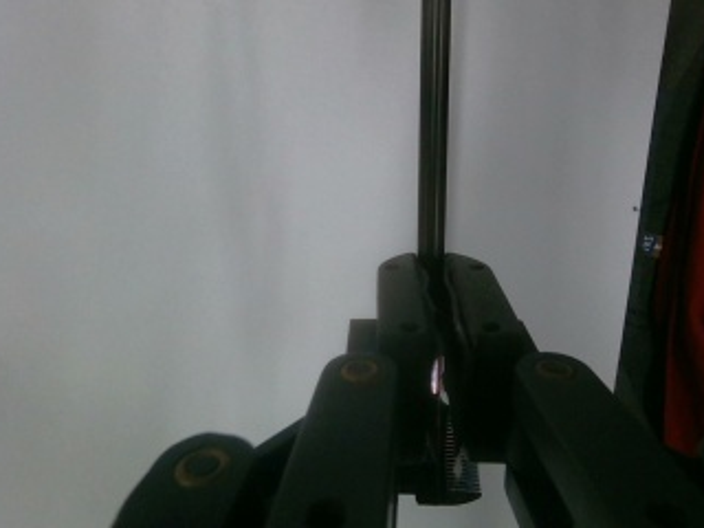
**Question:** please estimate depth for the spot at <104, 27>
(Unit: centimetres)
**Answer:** 17.8 cm

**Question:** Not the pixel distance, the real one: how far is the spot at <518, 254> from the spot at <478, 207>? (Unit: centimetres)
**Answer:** 2.4 cm

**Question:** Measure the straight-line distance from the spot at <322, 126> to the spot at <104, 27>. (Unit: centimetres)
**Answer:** 8.5 cm

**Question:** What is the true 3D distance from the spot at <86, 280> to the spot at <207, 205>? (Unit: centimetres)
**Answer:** 5.0 cm

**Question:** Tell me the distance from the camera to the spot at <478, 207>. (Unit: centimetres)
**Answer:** 18.3 cm

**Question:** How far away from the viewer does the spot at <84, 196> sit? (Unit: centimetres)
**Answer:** 17.7 cm

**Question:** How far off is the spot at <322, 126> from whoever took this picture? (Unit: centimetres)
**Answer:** 18.1 cm

